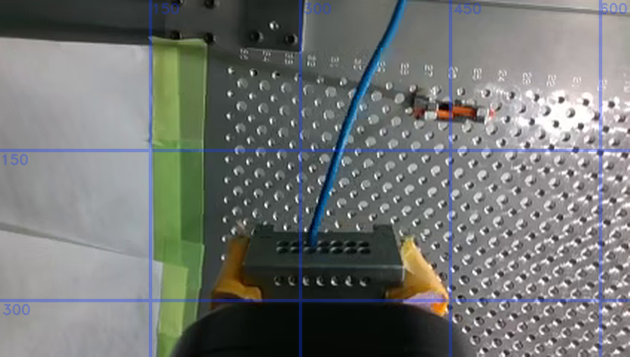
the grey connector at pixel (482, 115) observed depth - 8.9 inches.
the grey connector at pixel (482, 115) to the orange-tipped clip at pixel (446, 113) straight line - 0.7 inches.
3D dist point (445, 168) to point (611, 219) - 5.9 inches.
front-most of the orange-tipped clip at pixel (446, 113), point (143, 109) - The orange-tipped clip at pixel (446, 113).
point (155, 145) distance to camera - 16.7 inches.
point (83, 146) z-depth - 17.2 inches.
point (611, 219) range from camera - 15.3 inches.
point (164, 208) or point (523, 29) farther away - Point (164, 208).
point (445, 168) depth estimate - 15.6 inches.
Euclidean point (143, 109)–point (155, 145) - 1.4 inches.
